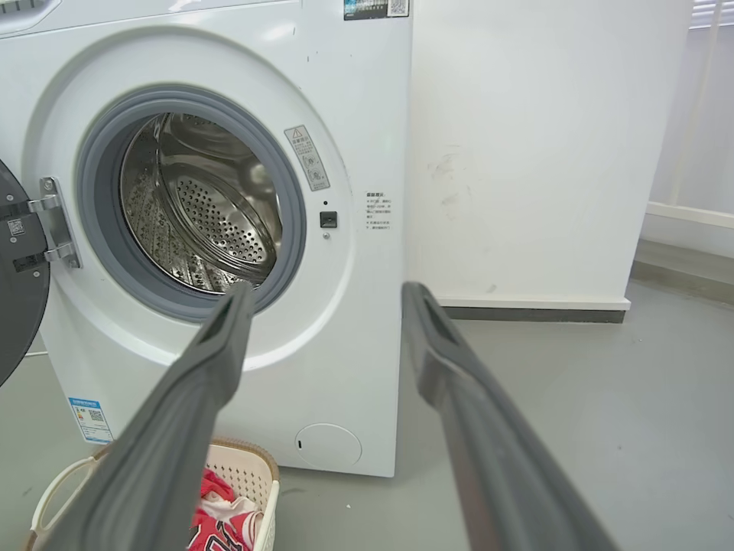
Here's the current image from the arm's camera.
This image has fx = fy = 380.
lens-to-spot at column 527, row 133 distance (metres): 0.976
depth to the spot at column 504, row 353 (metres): 1.046
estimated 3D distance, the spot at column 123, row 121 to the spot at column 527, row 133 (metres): 0.896
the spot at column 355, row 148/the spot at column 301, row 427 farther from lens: spot at column 301, row 427
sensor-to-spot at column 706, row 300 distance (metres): 1.298
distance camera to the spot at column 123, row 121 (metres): 0.450
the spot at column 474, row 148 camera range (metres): 0.997
